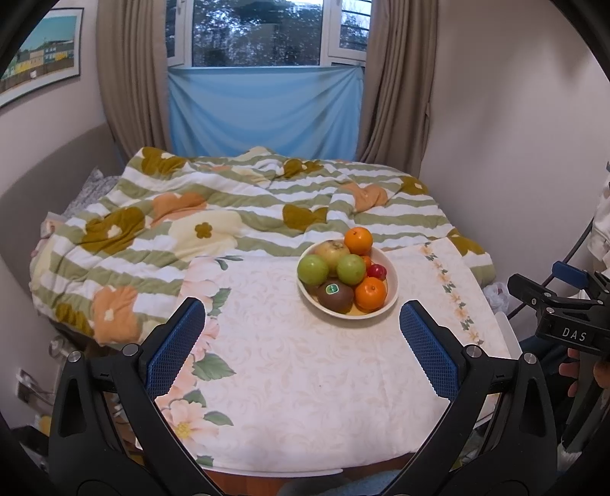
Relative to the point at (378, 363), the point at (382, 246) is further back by 45.4 cm.
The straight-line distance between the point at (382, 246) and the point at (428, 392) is 55.3 cm.
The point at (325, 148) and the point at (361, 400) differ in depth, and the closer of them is the point at (361, 400).
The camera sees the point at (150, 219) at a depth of 84.3 cm.
